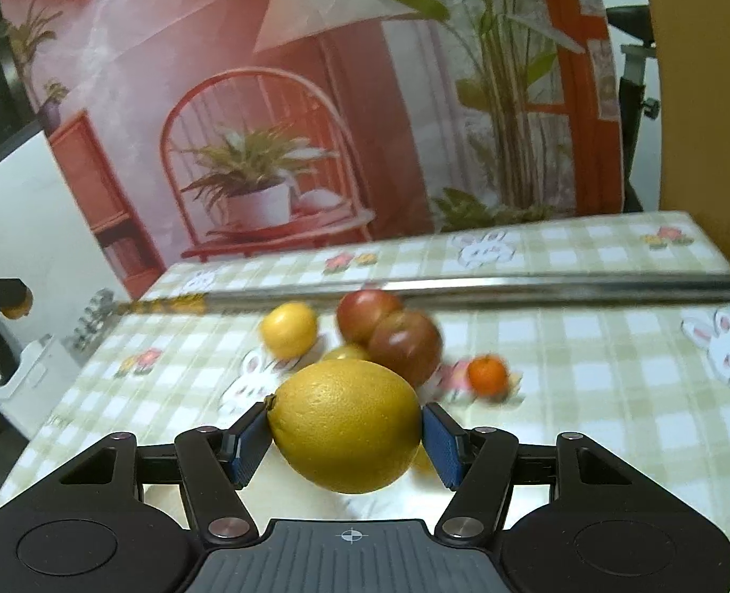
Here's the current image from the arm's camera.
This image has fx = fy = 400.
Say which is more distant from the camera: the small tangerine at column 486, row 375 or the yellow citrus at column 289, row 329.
The yellow citrus.
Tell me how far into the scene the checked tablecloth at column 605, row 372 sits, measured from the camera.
287 mm.
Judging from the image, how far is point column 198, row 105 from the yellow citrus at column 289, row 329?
547 mm.
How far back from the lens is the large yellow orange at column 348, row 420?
121 mm.
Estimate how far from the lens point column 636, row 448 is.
224 mm.
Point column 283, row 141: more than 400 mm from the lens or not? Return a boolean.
True
